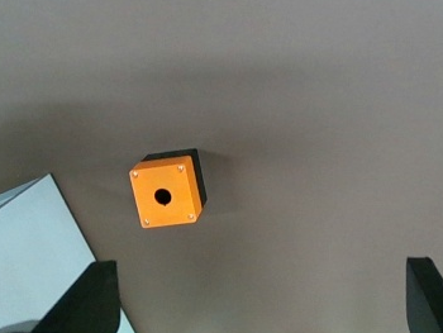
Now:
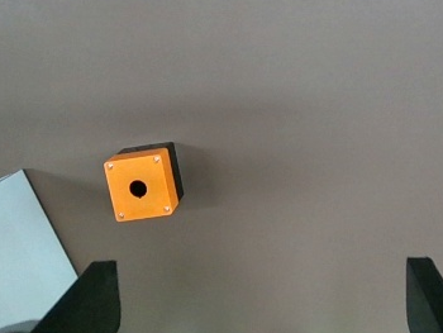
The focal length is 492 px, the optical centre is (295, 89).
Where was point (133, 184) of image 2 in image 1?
[158, 192]
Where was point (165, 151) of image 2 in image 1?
[188, 159]
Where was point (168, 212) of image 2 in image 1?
[193, 219]
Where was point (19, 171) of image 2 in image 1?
[47, 176]
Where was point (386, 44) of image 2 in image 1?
[409, 53]
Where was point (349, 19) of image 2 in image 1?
[372, 28]
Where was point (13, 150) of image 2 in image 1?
[40, 154]
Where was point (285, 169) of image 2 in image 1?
[307, 175]
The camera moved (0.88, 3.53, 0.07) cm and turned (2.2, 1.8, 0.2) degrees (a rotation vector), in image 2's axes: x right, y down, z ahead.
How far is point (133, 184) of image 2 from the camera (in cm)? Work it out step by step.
In image 1: (158, 192)
Lens distortion: small
Without the rotation = (158, 192) rotated by (-2.2, -1.8, -0.2) degrees = (140, 213)
Parallax in y = 213 - 184 = 29 px
Pixels from centre = 213 - 89 = 124 px
Depth = (focal length · move down - pixels from centre · move ahead) / parallax = (492 · 3.53 - 124 · 0.07) / 29 = (1736.76 - 8.68) / 29 = 1728.08 / 29 = 59.6 cm
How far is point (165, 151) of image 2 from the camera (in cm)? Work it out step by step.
In image 1: (188, 159)
Lens distortion: small
Without the rotation = (188, 159) rotated by (-2.2, -1.8, -0.2) degrees = (171, 179)
Parallax in y = 179 - 151 = 28 px
Pixels from centre = 179 - 89 = 90 px
Depth = (focal length · move down - pixels from centre · move ahead) / parallax = (492 · 3.53 - 90 · 0.07) / 28 = (1736.76 - 6.3) / 28 = 1730.46 / 28 = 61.8 cm
